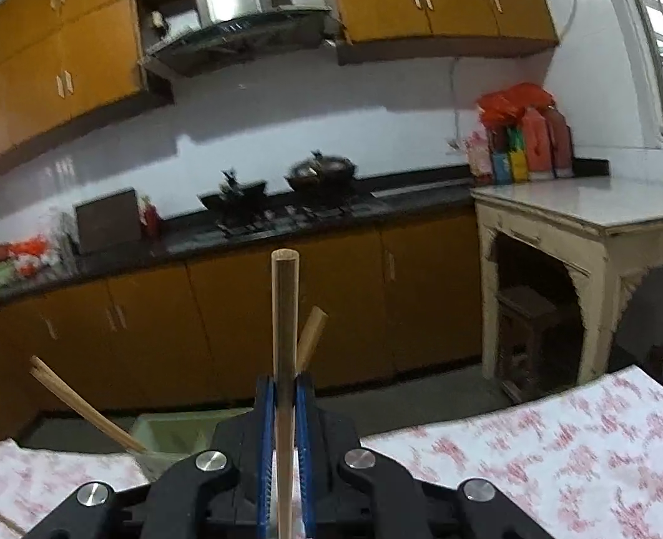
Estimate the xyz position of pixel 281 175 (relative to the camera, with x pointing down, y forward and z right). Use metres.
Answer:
(-0.480, 1.920, -0.250)

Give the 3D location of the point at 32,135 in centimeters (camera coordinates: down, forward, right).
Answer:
(-70.6, 141.2, -146.0)

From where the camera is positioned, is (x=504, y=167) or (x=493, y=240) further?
(x=504, y=167)

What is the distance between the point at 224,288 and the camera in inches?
58.03

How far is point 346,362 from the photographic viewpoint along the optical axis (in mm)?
1604

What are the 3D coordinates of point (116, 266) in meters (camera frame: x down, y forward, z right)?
(-0.021, 1.439, -0.896)

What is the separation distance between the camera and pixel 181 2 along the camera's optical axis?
1.621 metres

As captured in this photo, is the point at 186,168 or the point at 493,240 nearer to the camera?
the point at 493,240

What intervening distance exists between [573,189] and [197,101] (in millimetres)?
1773

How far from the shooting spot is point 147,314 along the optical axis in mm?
1476

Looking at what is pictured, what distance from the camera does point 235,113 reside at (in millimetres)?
1828

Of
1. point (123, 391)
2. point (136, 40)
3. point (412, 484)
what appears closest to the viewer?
point (412, 484)

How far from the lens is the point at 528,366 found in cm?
116.1

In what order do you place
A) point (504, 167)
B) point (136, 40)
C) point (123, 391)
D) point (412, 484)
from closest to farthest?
1. point (412, 484)
2. point (136, 40)
3. point (123, 391)
4. point (504, 167)

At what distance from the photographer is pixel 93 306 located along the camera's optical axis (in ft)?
4.753

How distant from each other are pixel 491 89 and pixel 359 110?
2.564 feet

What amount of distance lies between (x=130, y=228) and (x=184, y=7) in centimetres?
128.0

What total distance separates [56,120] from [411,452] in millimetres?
1962

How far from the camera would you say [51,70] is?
1331mm

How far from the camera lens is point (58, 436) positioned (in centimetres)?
145.9

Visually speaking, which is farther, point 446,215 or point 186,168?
point 186,168

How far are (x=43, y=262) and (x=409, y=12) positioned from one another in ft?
7.747

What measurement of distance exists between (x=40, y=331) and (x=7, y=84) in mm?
1346
